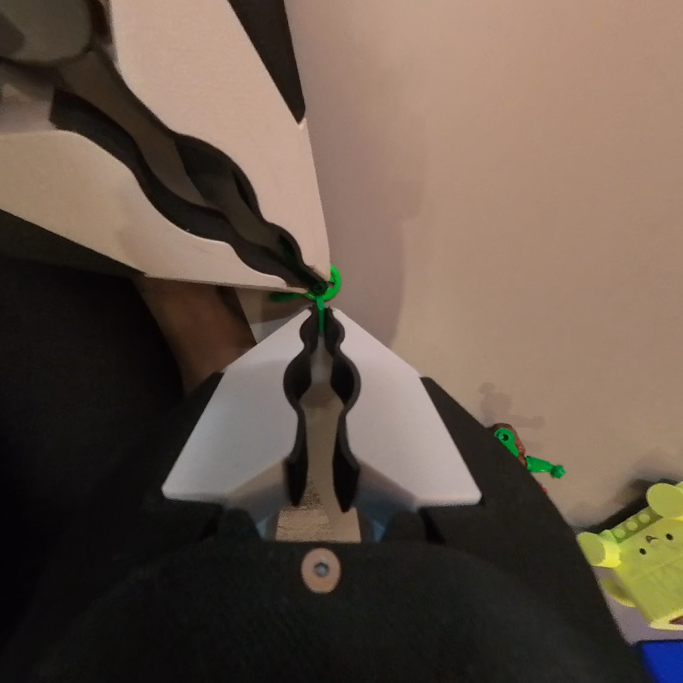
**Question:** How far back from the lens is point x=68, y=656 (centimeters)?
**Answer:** approximately 4.0 cm

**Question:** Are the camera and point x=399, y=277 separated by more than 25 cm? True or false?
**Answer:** false

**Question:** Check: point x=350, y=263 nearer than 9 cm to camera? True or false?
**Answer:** false

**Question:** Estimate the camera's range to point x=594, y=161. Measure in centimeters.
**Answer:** approximately 12.2 cm

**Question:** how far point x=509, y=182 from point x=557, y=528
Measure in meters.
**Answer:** approximately 0.115 m

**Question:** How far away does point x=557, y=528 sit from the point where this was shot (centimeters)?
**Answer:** approximately 6.2 cm

